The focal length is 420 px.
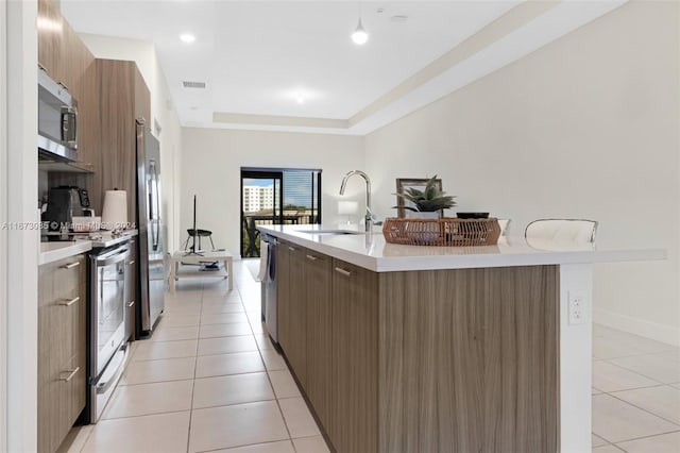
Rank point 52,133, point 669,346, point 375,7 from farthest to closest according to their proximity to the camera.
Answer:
point 375,7 > point 669,346 > point 52,133

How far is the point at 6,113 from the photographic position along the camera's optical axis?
1.23 meters

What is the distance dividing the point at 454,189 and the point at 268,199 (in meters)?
4.62

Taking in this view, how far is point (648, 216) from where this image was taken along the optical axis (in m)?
3.35

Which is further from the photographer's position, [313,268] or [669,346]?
[669,346]

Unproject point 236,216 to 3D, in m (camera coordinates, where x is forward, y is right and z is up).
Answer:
(9.06, -2.23, 0.22)

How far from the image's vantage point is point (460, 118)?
595cm

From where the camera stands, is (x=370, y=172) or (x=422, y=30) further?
(x=370, y=172)

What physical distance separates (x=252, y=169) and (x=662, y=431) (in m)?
8.37

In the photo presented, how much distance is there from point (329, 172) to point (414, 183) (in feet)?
10.6

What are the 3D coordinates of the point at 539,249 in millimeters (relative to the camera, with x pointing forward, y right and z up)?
(1411, 667, -76)

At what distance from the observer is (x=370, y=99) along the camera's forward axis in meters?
7.34

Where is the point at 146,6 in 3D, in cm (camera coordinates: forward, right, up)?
(369, -170, 192)

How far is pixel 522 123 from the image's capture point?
4.72 metres

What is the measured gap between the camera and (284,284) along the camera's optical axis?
8.55ft

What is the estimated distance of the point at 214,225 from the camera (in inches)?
351

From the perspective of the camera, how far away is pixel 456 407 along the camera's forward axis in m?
1.27

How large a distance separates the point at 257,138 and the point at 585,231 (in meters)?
7.87

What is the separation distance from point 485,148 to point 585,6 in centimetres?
206

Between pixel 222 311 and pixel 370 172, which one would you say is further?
pixel 370 172

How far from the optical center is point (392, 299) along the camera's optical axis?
1.20m

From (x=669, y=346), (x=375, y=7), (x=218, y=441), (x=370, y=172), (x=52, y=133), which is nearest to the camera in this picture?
(x=218, y=441)

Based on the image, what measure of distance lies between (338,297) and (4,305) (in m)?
1.02
